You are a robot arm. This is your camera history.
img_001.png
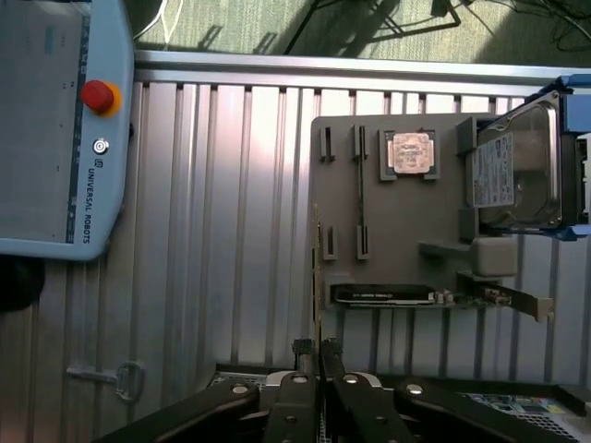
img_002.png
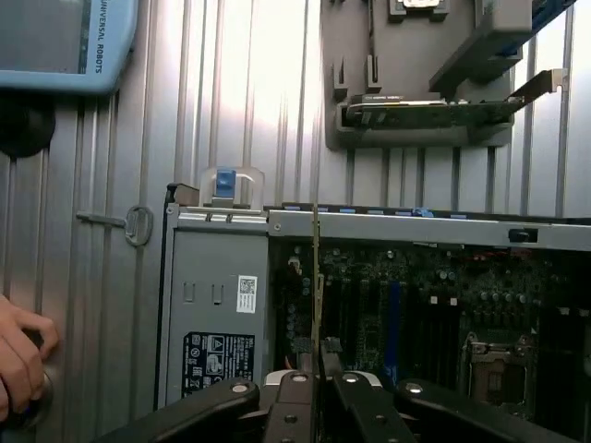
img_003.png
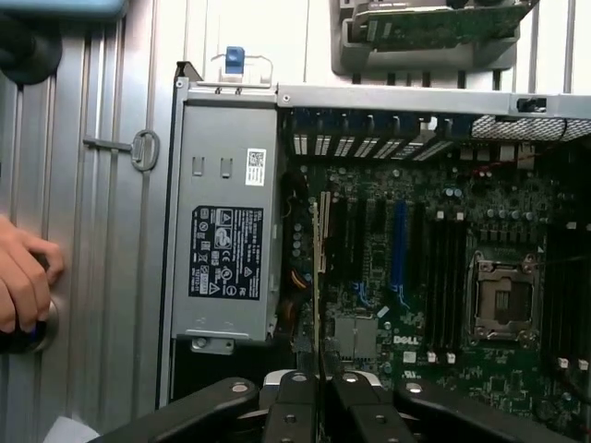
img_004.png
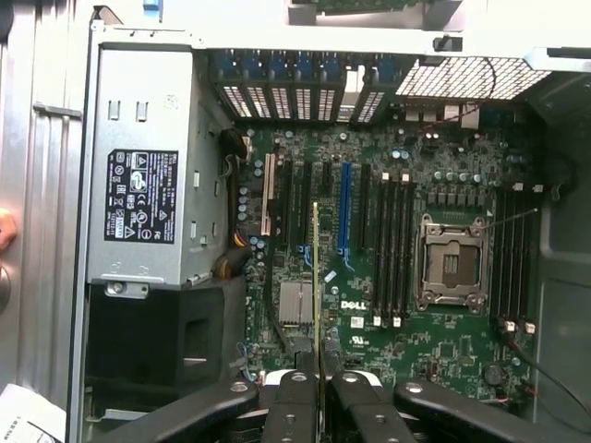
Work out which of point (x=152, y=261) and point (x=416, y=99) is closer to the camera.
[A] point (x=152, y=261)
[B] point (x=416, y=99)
[A] point (x=152, y=261)
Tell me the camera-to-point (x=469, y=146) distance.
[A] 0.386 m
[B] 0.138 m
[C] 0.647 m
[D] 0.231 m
[A] 0.386 m
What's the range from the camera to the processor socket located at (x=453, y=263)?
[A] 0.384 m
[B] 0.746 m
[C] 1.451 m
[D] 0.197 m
[A] 0.384 m
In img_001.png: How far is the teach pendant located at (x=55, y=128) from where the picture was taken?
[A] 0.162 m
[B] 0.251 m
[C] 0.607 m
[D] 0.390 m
[D] 0.390 m
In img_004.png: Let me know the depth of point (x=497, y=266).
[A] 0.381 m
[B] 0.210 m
[A] 0.381 m
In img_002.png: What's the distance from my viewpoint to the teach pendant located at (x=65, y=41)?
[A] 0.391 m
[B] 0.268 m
[A] 0.391 m
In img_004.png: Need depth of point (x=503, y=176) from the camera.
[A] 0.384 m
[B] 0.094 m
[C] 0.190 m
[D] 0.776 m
[A] 0.384 m
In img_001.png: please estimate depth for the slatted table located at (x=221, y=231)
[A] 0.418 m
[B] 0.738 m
[A] 0.418 m
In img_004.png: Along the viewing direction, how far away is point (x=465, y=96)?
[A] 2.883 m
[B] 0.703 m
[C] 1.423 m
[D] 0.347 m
[D] 0.347 m
